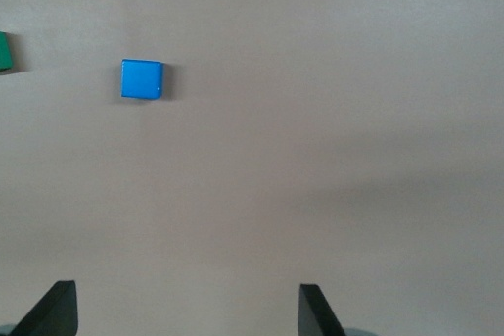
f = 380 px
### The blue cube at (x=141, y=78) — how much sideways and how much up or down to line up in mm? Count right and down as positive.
(-85, -121)

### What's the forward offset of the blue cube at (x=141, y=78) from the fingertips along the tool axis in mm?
354

